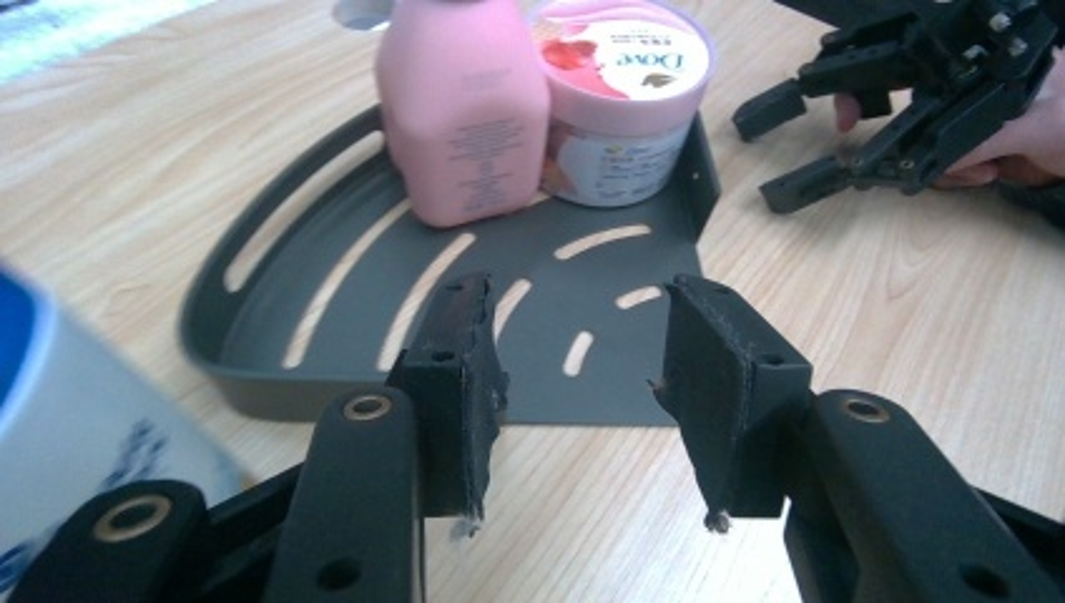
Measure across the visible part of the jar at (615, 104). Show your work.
Actual span ≈ 6.9 cm
Edges: (551, 104), (697, 104)
Apparent span = 697 - 551 = 146 px
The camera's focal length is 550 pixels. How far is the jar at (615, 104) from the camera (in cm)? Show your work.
Distance = focal length * actual span / apparent span = 550 * 6.9 / 146 = 26.0 cm
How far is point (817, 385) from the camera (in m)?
0.250
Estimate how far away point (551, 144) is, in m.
0.273
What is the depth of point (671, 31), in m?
0.275
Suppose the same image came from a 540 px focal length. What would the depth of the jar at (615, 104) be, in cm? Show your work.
Distance = focal length * actual span / apparent span = 540 * 6.9 / 146 = 25.5 cm
